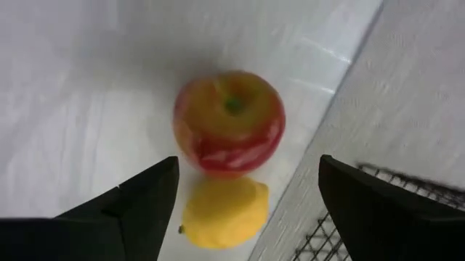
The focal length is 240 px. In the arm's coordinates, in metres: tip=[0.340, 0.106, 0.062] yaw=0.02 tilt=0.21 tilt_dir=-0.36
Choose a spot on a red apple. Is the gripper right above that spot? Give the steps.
Red apple: at (229, 122)
Going straight down, the gripper lands at: (247, 156)
Offset right in the picture ≈ -0.008 m
Offset up in the picture ≈ 0.016 m
Picture right, in the arm's axes = (cos(yaw), sin(yaw)) = (cos(0.02), sin(0.02)) = (1.000, 0.020)
Picture up, in the arm's axes = (-sin(yaw), cos(yaw)) = (-0.020, 1.000)
Move = offset right × picture right + offset up × picture up = -0.008 × (1.000, 0.020) + 0.016 × (-0.020, 1.000) = (-0.008, 0.016) m
Goal = tip + move = (0.340, 0.106) + (-0.008, 0.016) = (0.332, 0.122) m
Length of the move = √((-0.008)² + 0.016²) = 0.018 m
Lined up (within 0.02 m)? 0.018 < 0.02, so yes
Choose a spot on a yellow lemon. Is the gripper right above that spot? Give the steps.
Yellow lemon: at (223, 212)
Going straight down, the gripper lands at: (247, 156)
Offset right in the picture ≈ -0.009 m
Offset up in the picture ≈ -0.059 m
Picture right, in the arm's axes = (cos(yaw), sin(yaw)) = (cos(0.02), sin(0.02)) = (1.000, 0.020)
Picture up, in the arm's axes = (-sin(yaw), cos(yaw)) = (-0.020, 1.000)
Move = offset right × picture right + offset up × picture up = -0.009 × (1.000, 0.020) + (-0.059) × (-0.020, 1.000) = (-0.008, -0.059) m
Goal = tip + move = (0.340, 0.106) + (-0.008, -0.059) = (0.332, 0.047) m
Length of the move = √((-0.008)² + (-0.059)²) = 0.060 m
Lined up (within 0.02 m)? 0.060 ≥ 0.02, so no
